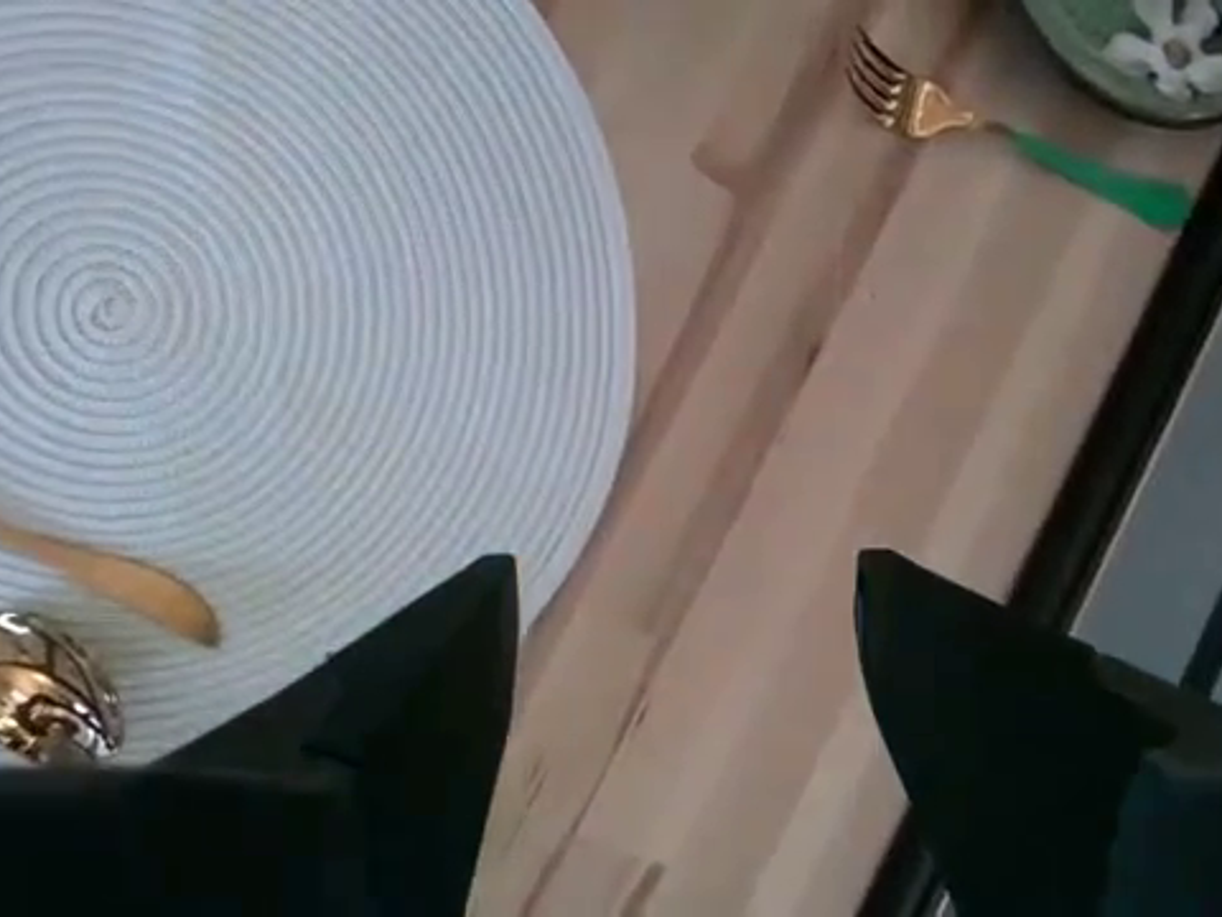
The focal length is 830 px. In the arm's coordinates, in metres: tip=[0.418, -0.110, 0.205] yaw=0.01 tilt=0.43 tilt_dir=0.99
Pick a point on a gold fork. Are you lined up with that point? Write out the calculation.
Gold fork: at (940, 110)
Spot straight below the gripper: (493, 506)
Gap right in the image ≈ 0.191 m
Gap up in the image ≈ 0.168 m
Image right, in the arm's axes = (cos(yaw), sin(yaw)) = (cos(0.01), sin(0.01)) = (1.000, 0.010)
Image up, in the arm's axes = (-sin(yaw), cos(yaw)) = (-0.010, 1.000)
Move = gap right × image right + gap up × image up = 0.191 × (1.000, 0.010) + 0.168 × (-0.010, 1.000) = (0.189, 0.170) m
Goal = tip + move = (0.418, -0.110) + (0.189, 0.170) = (0.607, 0.060) m
Length of the move = √(0.189² + 0.170²) = 0.254 m
Lined up (within 0.02 m)? 0.254 ≥ 0.02, so no
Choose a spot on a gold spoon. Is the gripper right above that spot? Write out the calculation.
Gold spoon: at (26, 686)
Spot straight below the gripper: (493, 506)
Gap right in the image ≈ -0.151 m
Gap up in the image ≈ -0.054 m
Image right, in the arm's axes = (cos(yaw), sin(yaw)) = (cos(0.01), sin(0.01)) = (1.000, 0.010)
Image up, in the arm's axes = (-sin(yaw), cos(yaw)) = (-0.010, 1.000)
Move = gap right × image right + gap up × image up = -0.151 × (1.000, 0.010) + (-0.054) × (-0.010, 1.000) = (-0.150, -0.056) m
Goal = tip + move = (0.418, -0.110) + (-0.150, -0.056) = (0.268, -0.166) m
Length of the move = √((-0.150)² + (-0.056)²) = 0.160 m
Lined up (within 0.02 m)? 0.160 ≥ 0.02, so no
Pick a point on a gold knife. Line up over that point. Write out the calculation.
Gold knife: at (1, 538)
Spot straight below the gripper: (493, 506)
Gap right in the image ≈ -0.164 m
Gap up in the image ≈ -0.008 m
Image right, in the arm's axes = (cos(yaw), sin(yaw)) = (cos(0.01), sin(0.01)) = (1.000, 0.010)
Image up, in the arm's axes = (-sin(yaw), cos(yaw)) = (-0.010, 1.000)
Move = gap right × image right + gap up × image up = -0.164 × (1.000, 0.010) + (-0.008) × (-0.010, 1.000) = (-0.164, -0.010) m
Goal = tip + move = (0.418, -0.110) + (-0.164, -0.010) = (0.254, -0.120) m
Length of the move = √((-0.164)² + (-0.010)²) = 0.164 m
Already lined up (within 0.02 m)? 0.164 ≥ 0.02, so no
